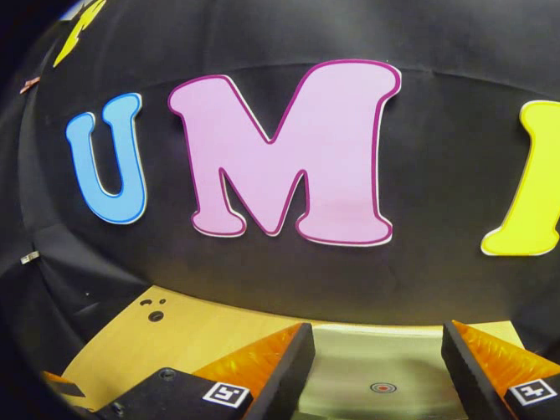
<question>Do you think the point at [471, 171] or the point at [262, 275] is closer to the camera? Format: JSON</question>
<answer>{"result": "point at [471, 171]"}</answer>
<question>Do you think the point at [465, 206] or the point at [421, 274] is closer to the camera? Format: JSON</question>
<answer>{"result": "point at [465, 206]"}</answer>
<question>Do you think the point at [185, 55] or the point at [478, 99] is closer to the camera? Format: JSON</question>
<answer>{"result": "point at [478, 99]"}</answer>
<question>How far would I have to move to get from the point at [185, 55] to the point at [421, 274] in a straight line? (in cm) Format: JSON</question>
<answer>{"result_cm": 57.2}</answer>
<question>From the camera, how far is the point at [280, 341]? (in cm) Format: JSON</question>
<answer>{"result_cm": 12.7}</answer>
